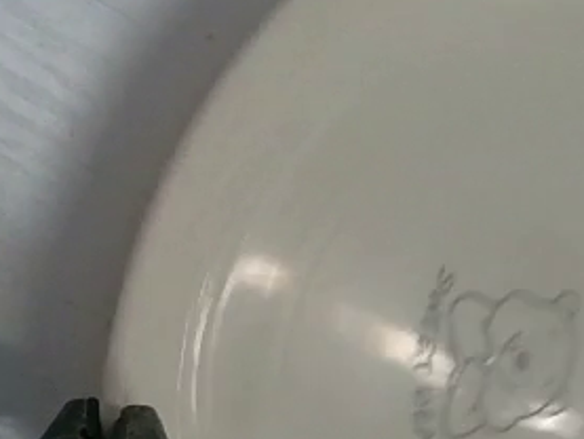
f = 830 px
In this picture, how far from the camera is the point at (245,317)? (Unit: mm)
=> 159 millimetres
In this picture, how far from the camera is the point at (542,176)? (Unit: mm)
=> 188 millimetres
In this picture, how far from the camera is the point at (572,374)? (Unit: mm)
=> 206 millimetres
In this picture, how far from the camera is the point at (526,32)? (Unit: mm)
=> 177 millimetres
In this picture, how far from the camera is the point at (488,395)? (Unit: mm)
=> 194 millimetres
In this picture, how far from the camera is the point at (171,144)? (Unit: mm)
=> 149 millimetres
